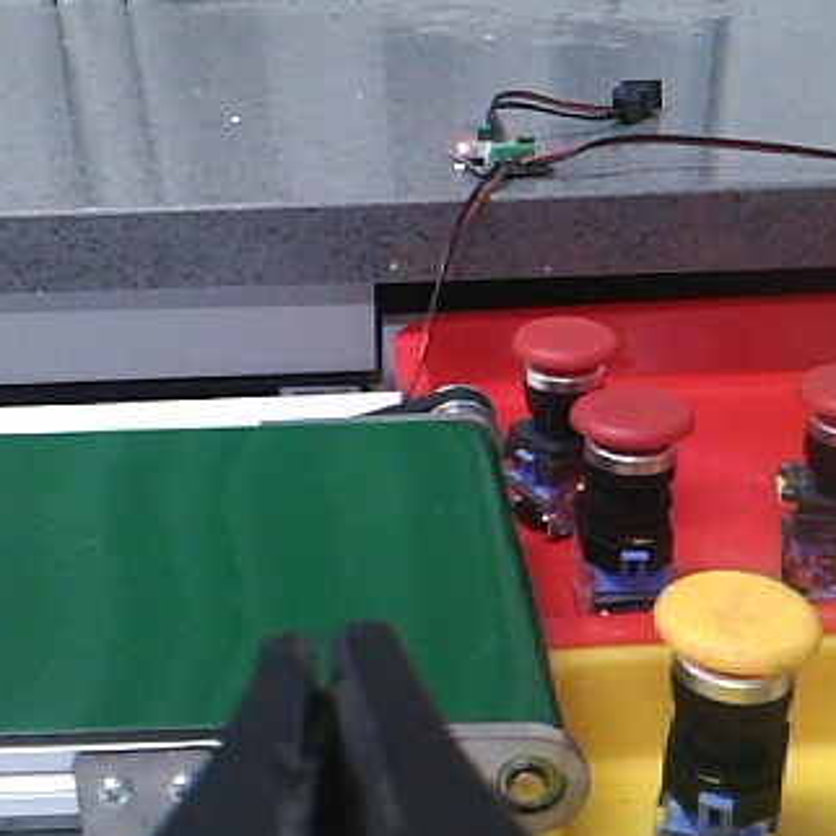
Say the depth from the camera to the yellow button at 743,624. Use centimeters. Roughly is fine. 30
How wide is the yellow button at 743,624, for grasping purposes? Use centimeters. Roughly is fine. 4
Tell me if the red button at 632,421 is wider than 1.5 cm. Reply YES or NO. YES
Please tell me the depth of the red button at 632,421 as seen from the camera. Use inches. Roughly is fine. 16
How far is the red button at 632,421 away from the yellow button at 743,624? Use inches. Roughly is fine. 4
